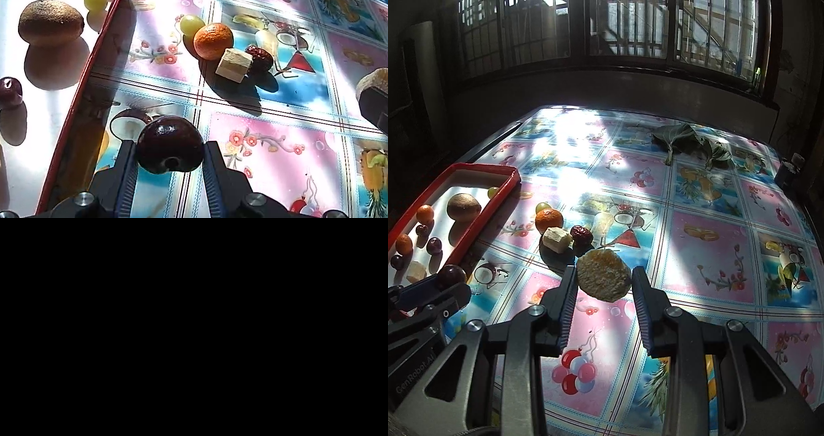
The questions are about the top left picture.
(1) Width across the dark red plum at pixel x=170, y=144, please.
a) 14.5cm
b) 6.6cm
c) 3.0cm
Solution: c
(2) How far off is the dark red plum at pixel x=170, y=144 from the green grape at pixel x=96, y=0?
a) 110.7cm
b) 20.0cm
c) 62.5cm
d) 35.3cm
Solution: b
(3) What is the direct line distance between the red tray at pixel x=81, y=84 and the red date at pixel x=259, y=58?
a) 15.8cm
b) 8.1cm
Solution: a
